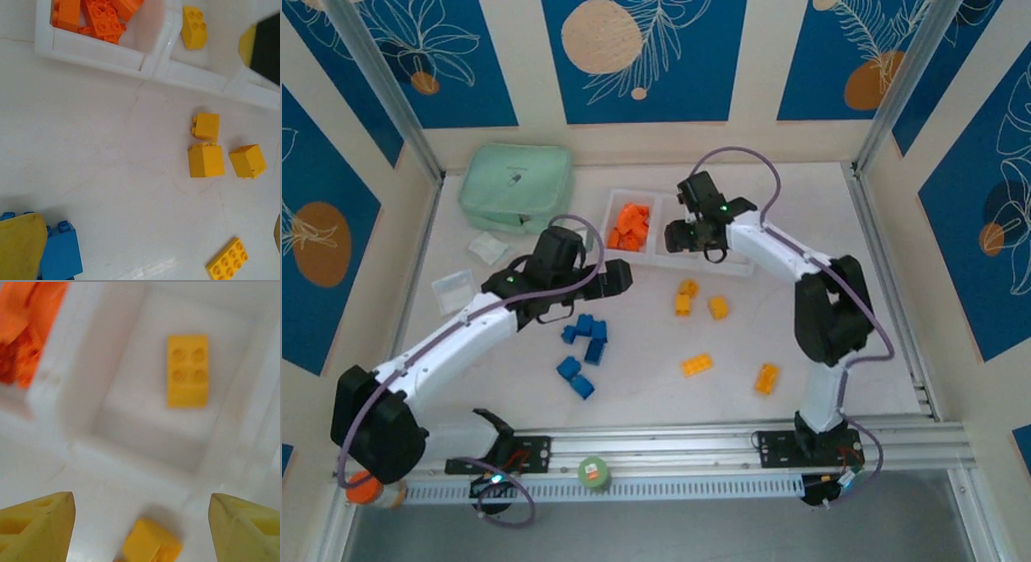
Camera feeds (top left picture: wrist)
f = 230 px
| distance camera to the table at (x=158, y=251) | 26.8 cm |
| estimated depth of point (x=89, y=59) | 23.4 cm |
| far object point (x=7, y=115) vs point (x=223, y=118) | point (x=223, y=118) |
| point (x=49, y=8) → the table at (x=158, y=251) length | 27.1 cm |
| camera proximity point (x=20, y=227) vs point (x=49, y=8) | point (x=20, y=227) |
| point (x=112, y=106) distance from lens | 27.2 cm |
